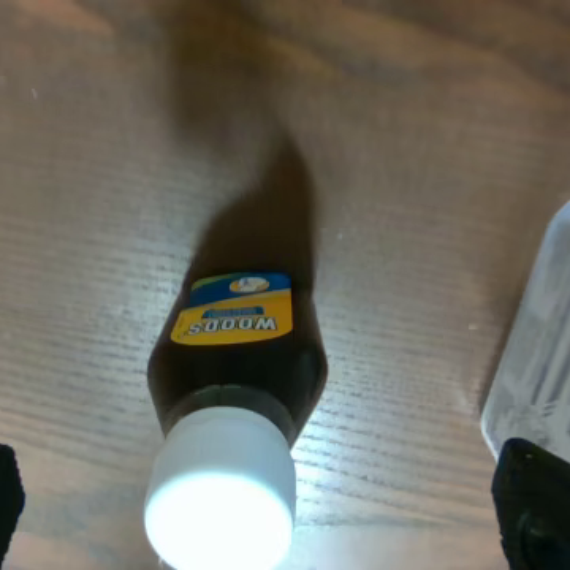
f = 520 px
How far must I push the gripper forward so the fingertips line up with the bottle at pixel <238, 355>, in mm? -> 40mm
